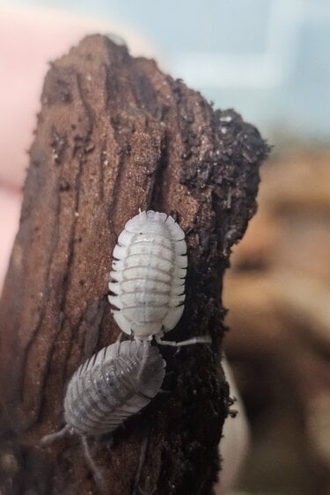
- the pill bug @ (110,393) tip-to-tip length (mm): 14
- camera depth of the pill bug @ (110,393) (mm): 84
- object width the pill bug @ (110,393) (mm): 7
